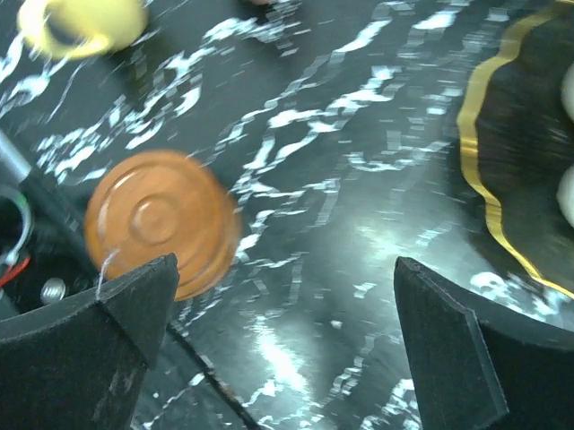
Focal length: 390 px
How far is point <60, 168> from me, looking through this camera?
35.8cm

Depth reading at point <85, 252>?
34.0cm

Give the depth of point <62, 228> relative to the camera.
34.7cm

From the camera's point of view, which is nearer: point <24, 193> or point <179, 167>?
Point <179, 167>

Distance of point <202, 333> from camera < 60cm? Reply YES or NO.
YES

